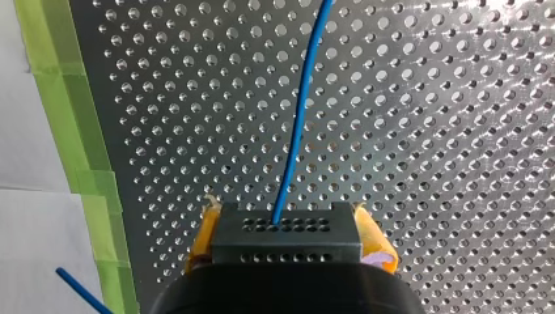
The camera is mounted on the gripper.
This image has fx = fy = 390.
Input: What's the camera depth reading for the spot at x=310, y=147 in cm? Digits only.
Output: 35.3
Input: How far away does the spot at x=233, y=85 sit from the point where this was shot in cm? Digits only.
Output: 33.9
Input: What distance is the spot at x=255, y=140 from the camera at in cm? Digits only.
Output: 35.9
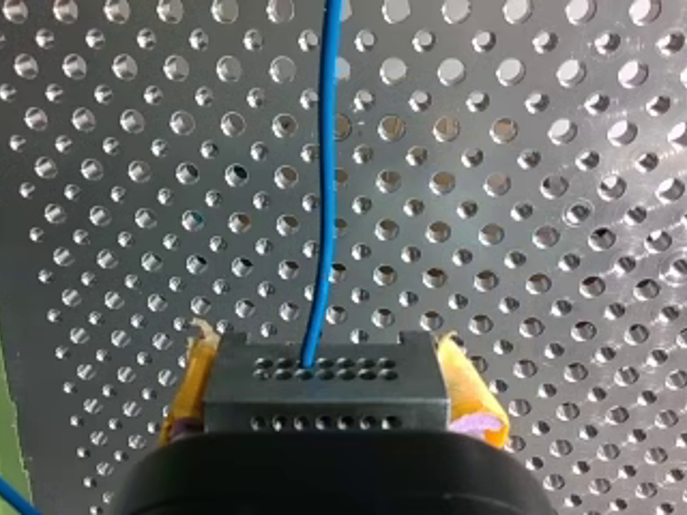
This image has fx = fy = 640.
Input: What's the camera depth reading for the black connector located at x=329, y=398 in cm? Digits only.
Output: 10.0
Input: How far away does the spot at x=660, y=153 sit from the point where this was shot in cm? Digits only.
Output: 23.6
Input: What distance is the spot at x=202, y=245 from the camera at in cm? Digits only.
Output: 27.0
